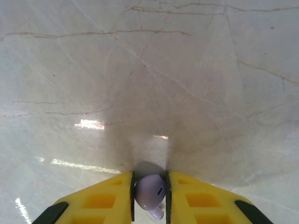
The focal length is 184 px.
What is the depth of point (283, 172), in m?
0.084
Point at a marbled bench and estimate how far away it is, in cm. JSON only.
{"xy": [140, 70], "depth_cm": 6.7}
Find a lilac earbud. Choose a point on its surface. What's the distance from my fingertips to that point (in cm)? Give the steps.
Where the fingertips would meet: pixel (150, 182), depth ≈ 9.3 cm
Lilac earbud: pixel (149, 191), depth ≈ 8.4 cm
Ahead = object depth − fingertip depth = 8.4 − 9.3 = -0.9 cm
Right of the fingertips ≈ 0.0 cm
Down from the fingertips ≈ 0.1 cm
Total distance = √(ahead² + right² + down²) = √((-0.9)² + 0.0² + 0.1²) = 0.9 cm
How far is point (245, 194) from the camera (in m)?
0.093
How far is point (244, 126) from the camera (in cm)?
7.4
